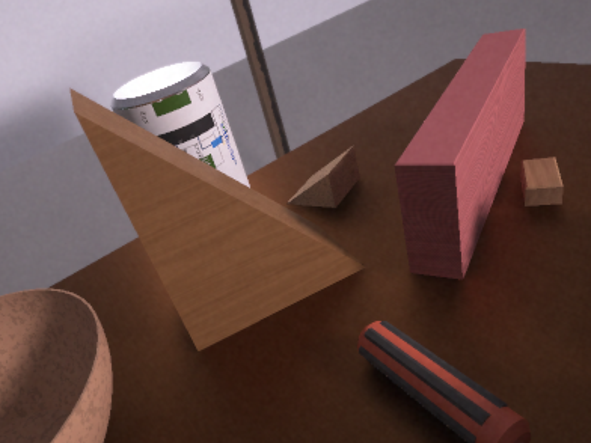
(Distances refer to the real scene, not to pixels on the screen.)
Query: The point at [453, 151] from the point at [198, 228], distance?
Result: 12.7 cm.
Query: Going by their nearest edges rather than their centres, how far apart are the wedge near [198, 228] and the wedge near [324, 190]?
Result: 2.4 cm.
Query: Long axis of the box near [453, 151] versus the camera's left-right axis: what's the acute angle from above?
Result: 62°.
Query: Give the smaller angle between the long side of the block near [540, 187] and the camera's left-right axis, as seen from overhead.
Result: 75°.
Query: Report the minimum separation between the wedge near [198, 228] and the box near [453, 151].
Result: 2.7 cm.
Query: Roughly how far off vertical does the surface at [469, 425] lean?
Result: 37°.
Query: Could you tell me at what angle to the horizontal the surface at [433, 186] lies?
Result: 90°.
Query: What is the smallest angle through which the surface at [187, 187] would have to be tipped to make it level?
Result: 90°.
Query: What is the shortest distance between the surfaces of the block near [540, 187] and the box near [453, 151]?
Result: 1.1 cm.
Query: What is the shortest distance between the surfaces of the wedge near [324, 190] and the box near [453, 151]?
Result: 7.2 cm.
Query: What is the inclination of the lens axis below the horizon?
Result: 31°.
